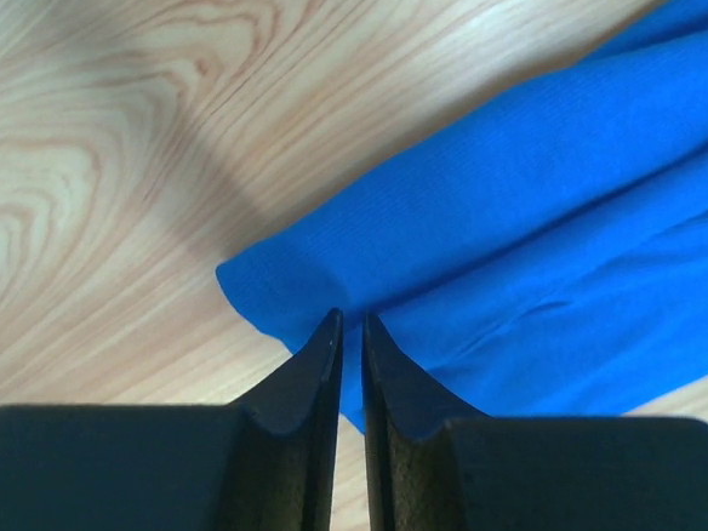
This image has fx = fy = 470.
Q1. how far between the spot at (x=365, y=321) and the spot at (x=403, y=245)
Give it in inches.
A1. 1.3 in

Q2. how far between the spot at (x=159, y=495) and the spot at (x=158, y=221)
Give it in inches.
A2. 5.6 in

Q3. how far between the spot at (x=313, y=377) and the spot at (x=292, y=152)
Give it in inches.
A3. 3.3 in

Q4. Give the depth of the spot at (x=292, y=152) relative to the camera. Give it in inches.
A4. 6.0 in

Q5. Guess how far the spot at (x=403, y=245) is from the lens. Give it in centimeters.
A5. 15.6 cm

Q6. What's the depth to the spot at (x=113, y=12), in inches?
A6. 5.1 in

